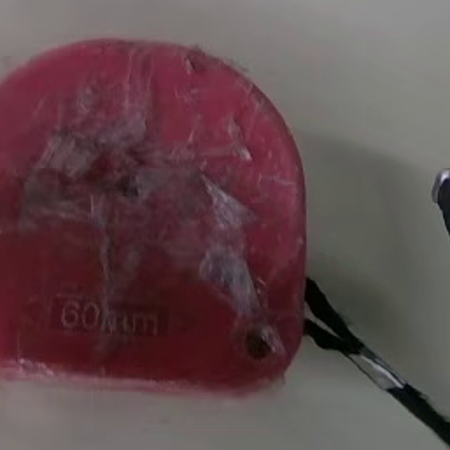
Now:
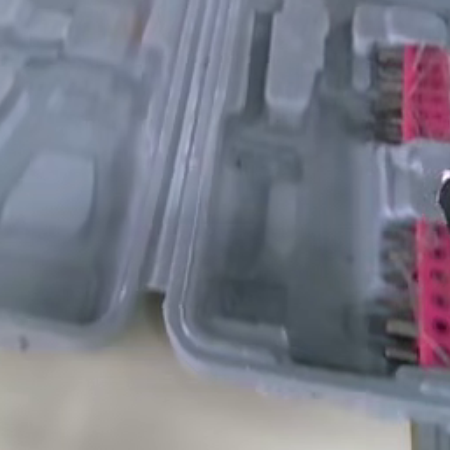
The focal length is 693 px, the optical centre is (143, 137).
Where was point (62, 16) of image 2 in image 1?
out of view
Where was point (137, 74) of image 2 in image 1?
out of view
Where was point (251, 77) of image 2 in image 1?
out of view
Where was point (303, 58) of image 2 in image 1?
out of view
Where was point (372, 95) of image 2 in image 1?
out of view
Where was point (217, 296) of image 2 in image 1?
out of view
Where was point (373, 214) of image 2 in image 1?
out of view
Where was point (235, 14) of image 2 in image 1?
out of view
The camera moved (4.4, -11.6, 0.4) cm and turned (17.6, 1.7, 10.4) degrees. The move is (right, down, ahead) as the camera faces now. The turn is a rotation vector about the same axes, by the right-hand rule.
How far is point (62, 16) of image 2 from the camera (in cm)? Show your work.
Match in image 1: out of view, so can't triangulate
Depth by eye ≈ 27.1 cm
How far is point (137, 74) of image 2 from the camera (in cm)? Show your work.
Match in image 1: out of view, so can't triangulate
Depth by eye ≈ 25.5 cm
